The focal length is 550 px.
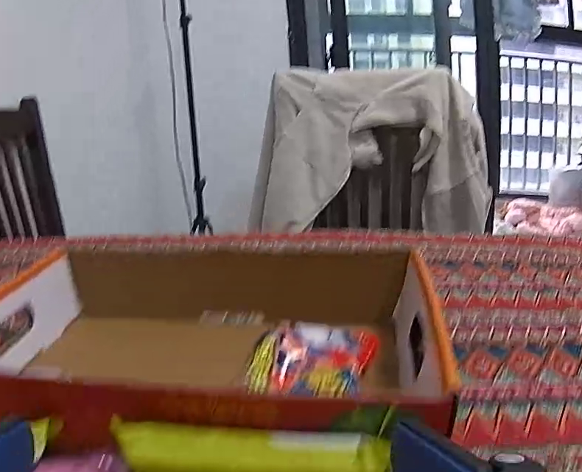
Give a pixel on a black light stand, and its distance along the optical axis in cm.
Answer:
(185, 19), 172.9 cm

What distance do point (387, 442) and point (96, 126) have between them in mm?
1592

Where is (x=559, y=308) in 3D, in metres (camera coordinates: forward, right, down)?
(0.493, 0.267, 0.064)

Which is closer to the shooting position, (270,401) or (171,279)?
(270,401)

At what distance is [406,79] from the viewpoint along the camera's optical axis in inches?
47.63

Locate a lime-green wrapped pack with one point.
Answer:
(258, 465)

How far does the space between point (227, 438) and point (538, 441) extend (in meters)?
0.20

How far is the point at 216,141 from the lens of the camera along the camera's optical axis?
1.93m

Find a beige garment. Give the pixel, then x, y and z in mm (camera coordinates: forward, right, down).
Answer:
(367,146), at (1244, 177, -207)

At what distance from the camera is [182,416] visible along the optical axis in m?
0.26

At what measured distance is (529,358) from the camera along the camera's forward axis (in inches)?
16.00

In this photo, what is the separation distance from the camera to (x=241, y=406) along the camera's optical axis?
0.836ft

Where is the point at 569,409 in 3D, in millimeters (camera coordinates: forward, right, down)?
(336, 199, 114)

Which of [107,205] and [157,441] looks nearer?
[157,441]

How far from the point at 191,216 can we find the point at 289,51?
71.3 centimetres

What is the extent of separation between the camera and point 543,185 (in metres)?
3.70

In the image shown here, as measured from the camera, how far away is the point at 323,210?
130.1cm

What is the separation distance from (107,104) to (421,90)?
3.420 feet

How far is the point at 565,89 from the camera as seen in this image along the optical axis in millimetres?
3533
